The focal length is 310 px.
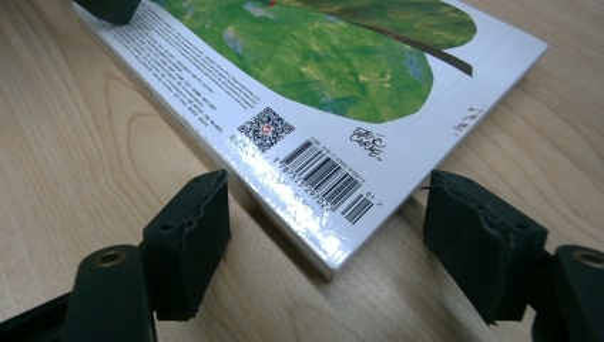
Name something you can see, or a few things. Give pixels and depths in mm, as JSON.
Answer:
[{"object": "book", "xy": [321, 86], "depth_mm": 111}]

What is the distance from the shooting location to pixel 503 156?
0.13 metres

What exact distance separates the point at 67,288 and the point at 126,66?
0.10 m

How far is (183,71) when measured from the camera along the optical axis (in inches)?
5.41

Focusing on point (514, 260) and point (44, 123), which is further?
point (44, 123)

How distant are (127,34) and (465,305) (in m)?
0.19

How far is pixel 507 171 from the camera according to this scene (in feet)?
0.41

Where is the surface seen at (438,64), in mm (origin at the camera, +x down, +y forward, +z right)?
(-46, 132, 59)

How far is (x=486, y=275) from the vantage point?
0.07m

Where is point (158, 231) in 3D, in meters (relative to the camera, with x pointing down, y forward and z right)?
(0.012, 0.063, -0.029)

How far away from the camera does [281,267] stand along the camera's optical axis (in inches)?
4.24

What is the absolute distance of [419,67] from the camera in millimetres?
130

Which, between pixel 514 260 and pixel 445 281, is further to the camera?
pixel 445 281

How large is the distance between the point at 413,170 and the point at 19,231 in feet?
0.45

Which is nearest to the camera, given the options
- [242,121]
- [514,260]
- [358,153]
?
[514,260]

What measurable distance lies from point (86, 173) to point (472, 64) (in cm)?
16.9

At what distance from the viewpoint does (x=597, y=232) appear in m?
0.11

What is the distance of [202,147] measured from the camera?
0.12 meters
